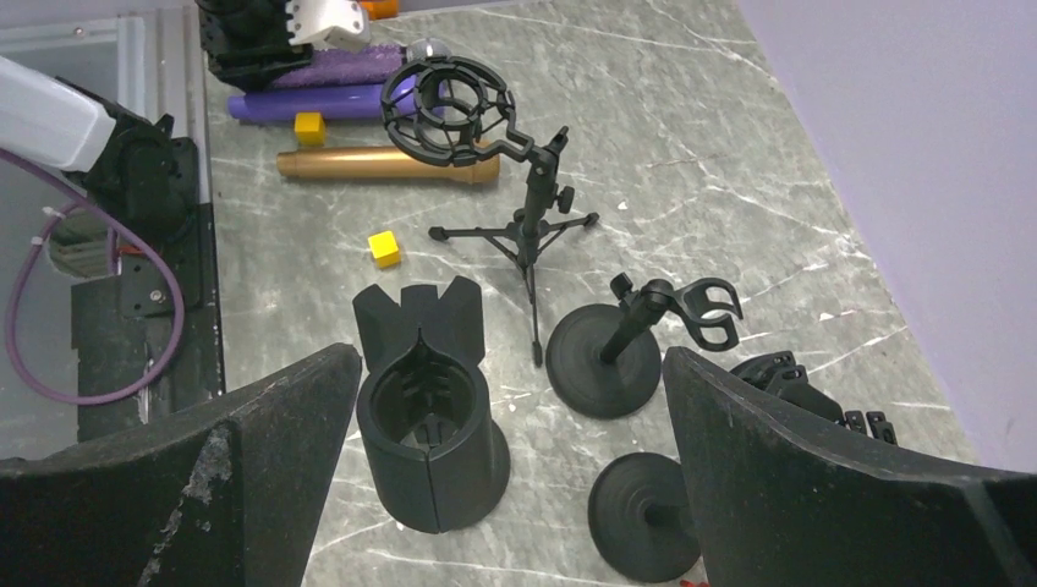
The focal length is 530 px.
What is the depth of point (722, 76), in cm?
69.4
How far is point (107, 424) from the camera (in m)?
0.463
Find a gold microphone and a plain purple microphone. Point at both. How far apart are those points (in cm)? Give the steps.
Gold microphone: pixel (351, 162), depth ≈ 55.9 cm
Plain purple microphone: pixel (351, 103), depth ≈ 58.1 cm
Difference across the image ≈ 7.0 cm
Depth difference = 58.1 − 55.9 = 2.2 cm
Straight-line distance = √(difference across the image² + depth difference²) = √(7.0² + 2.2²) = 7.3 cm
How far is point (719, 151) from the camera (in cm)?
64.8
